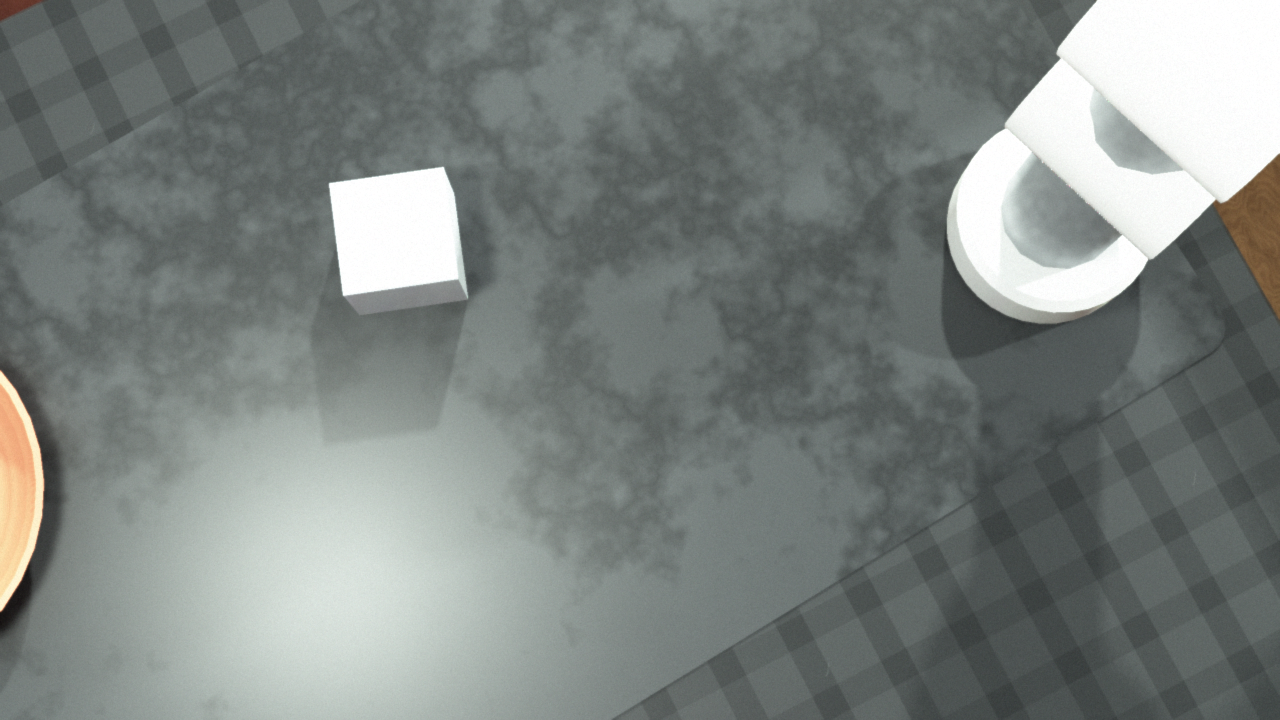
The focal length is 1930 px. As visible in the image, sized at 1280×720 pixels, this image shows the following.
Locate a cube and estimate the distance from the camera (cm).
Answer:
(398, 241), 77.0 cm

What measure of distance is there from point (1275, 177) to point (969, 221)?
45.0 centimetres

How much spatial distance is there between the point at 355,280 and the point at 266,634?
0.499 ft

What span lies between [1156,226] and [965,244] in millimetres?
154

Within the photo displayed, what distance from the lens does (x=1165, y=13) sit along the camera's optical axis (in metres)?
0.551

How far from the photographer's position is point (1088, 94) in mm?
629

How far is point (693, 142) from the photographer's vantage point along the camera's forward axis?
0.823 meters

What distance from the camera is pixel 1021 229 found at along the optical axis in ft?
2.492

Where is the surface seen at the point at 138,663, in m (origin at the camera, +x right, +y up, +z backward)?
(-0.206, -0.124, -0.790)

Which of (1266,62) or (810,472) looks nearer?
(1266,62)

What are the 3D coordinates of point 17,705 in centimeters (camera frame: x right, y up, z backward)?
(-25.4, -14.1, -78.8)

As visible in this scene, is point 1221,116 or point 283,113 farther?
point 283,113

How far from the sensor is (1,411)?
787mm

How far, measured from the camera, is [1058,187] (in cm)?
69.2

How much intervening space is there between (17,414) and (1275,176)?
74.7 cm

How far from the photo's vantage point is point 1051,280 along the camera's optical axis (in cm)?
77.9

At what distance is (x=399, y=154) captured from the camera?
0.822 m

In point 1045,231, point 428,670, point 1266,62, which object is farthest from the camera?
point 428,670
